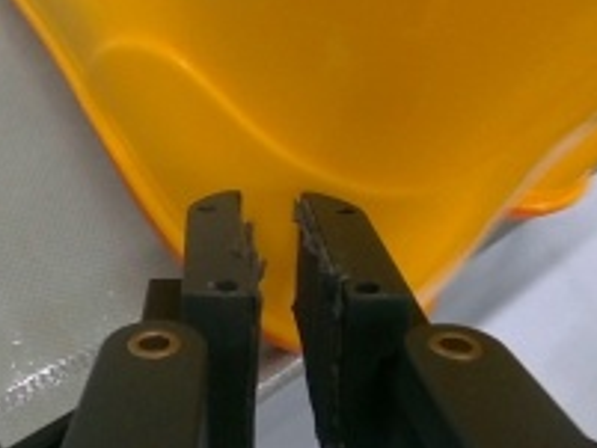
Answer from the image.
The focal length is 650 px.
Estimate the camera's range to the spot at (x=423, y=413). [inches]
Roughly 2.8 in.
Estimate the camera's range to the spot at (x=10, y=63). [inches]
Roughly 8.1 in.
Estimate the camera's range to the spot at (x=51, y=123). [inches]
Roughly 8.0 in.
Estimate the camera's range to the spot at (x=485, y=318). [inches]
Roughly 16.5 in.
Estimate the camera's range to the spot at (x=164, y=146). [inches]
Roughly 7.1 in.
